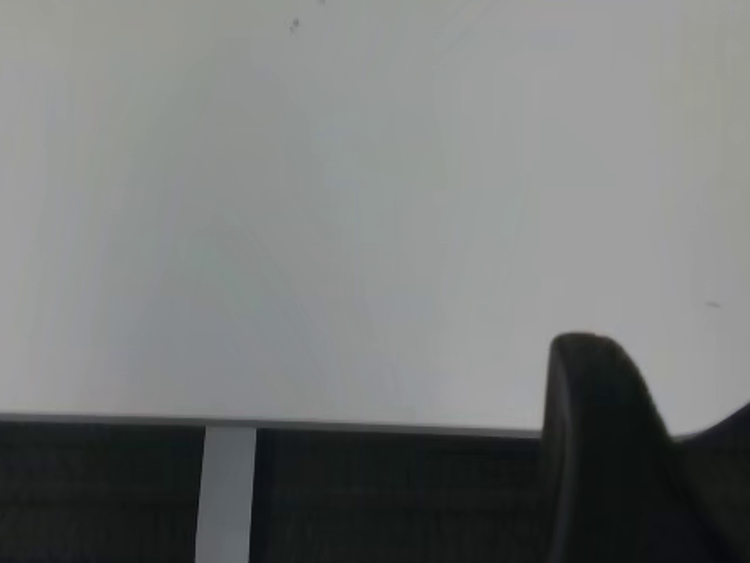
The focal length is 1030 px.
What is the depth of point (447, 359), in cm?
48.0
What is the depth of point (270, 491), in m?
1.219
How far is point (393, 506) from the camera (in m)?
1.210
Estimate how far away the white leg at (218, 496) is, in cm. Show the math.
True size: about 6.1 cm
Opposite edges: (200, 495), (252, 498)
Size in the image = sqrt((252 - 200)^2 + (498 - 495)^2) = 52 px
Depth = focal length * true size / size in the image = 1030 * 6.1 / 52 = 120.8 cm
